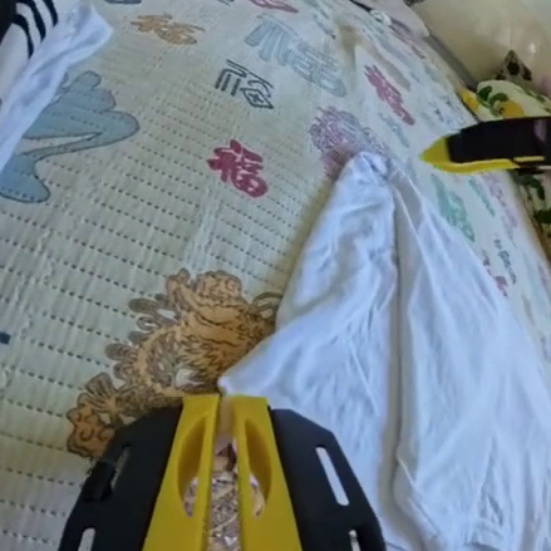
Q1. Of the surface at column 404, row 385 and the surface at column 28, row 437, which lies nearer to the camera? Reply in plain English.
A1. The surface at column 28, row 437, by the look of it.

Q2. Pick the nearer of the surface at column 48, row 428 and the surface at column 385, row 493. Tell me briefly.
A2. The surface at column 48, row 428.

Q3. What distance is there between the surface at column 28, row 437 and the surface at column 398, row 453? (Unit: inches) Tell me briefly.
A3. About 9.4 inches, straight-line.

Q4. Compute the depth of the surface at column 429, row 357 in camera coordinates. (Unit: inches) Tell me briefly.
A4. 11.3 inches from the camera.

